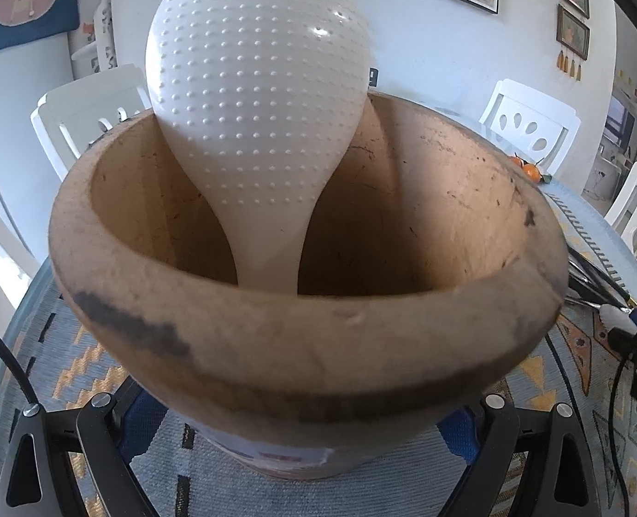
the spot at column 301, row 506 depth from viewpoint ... 3.3 inches.
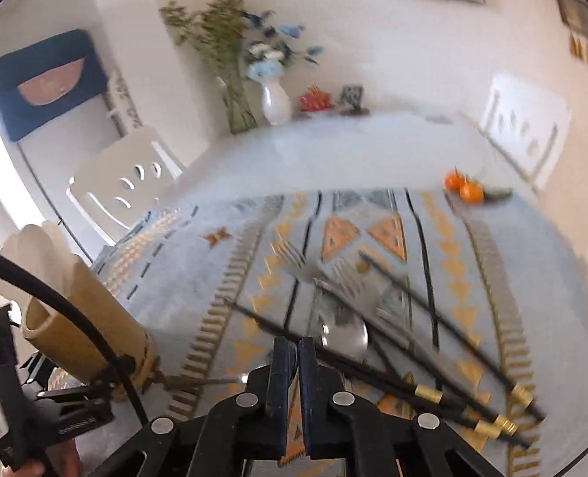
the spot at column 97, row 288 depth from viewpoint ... 7.3 inches.
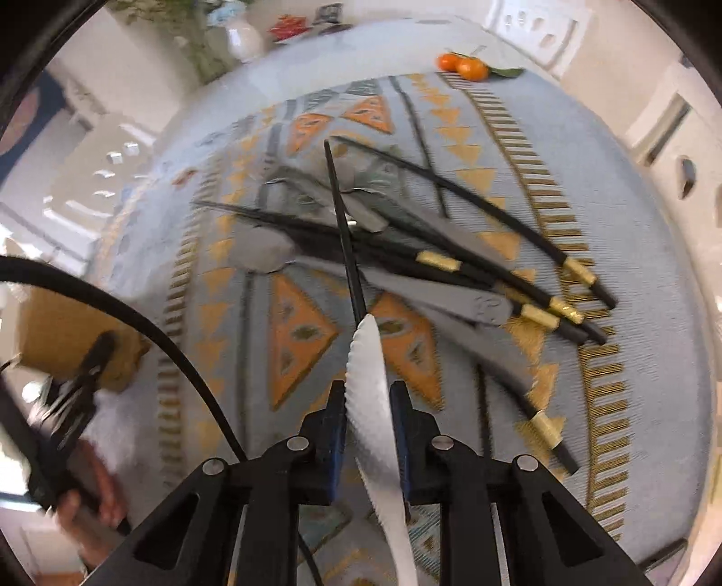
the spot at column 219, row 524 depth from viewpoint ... 1.8 inches.
